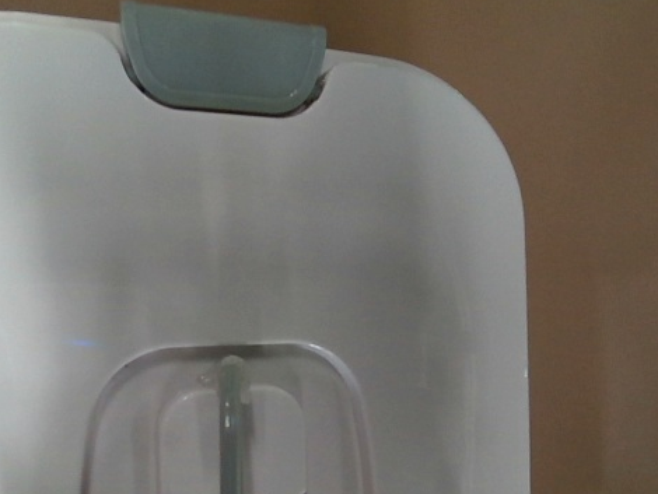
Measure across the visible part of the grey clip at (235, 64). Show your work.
Physical size ≈ 7.1 cm
Opposite edges: (123, 50), (320, 76)
Apparent size = √((320 - 123)² + (76 - 50)²) = 199 px
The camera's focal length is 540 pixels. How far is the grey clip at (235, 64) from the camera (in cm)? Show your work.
Distance = focal length × physical size / apparent size = 540 × 7.1 / 199 = 19.3 cm
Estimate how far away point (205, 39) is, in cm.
19.1
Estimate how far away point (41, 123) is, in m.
0.185
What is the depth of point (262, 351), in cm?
21.9
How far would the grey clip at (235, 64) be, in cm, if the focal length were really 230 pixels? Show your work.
Distance = focal length × physical size / apparent size = 230 × 7.1 / 199 = 8.2 cm
